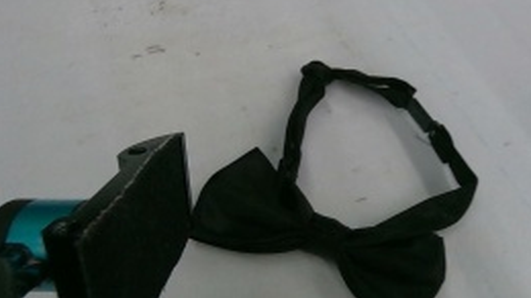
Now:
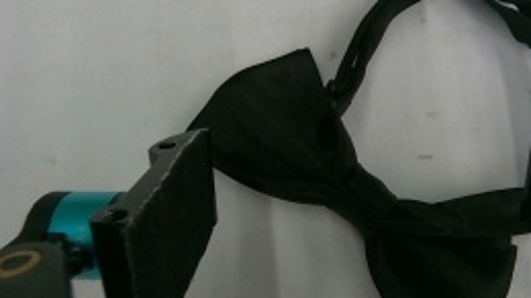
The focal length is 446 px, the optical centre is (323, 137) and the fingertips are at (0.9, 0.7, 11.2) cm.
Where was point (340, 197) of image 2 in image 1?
[310, 236]
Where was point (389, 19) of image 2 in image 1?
[306, 114]
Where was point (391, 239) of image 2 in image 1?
[354, 252]
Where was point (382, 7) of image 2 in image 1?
[299, 107]
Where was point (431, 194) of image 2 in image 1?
[374, 221]
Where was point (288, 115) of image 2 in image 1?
[256, 193]
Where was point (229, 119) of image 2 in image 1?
[215, 208]
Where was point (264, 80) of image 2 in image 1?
[232, 175]
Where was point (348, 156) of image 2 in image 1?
[307, 208]
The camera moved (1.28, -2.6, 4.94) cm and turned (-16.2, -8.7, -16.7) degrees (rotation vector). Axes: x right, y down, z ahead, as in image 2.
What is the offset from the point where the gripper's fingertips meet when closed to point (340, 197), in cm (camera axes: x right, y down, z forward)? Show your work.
In image 1: (310, 236)
Lens distortion: small
Without the rotation = (310, 236) rotated by (16.2, 8.7, 16.7) degrees = (368, 112)
Parallax in y = 112 - 197 = -85 px
Pixels from centre = 112 - 137 = -25 px
Depth = (focal length * move down - pixels from centre * move ahead) / parallax = (446 * (-2.6) - (-25) * 4.94) / (-85) = (-1159.6 - (-123.5)) / (-85) = -1036.1 / (-85) = 12.2 cm
Right of the camera = (x - centre x) * depth / focal length = (340 - 323) * 12.2 / 446 = 0.5 cm
Down from the camera = (y - centre y) * depth / focal length = (197 - 137) * 12.2 / 446 = 1.6 cm
From the fingertips = (right, down, depth) - fingertips = (0.5, 1.6, 12.2) - (0.9, 0.7, 11.2) = (-0.4, 0.9, 1.0) cm
Between the fingers? maybe
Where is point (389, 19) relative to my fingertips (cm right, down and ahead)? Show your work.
In image 1: (306, 114)
Lens distortion: small
Without the rotation = (306, 114) rotated by (16.2, 8.7, 16.7) degrees = (401, -11)
Parallax in y = -11 - 19 = -30 px
Pixels from centre = -11 - 137 = -148 px
Depth = (focal length * move down - pixels from centre * move ahead) / parallax = (446 * (-2.6) - (-148) * 4.94) / (-30) = (-1159.6 - (-731.12)) / (-30) = -428.48 / (-30) = 14.3 cm
Right of the camera = (x - centre x) * depth / focal length = (389 - 323) * 14.3 / 446 = 2.1 cm
Down from the camera = (y - centre y) * depth / focal length = (19 - 137) * 14.3 / 446 = -3.8 cm
From the fingertips = (right, down, depth) - fingertips = (2.1, -3.8, 14.3) - (0.9, 0.7, 11.2) = (1.2, -4.5, 3.1) cm
Between the fingers? no
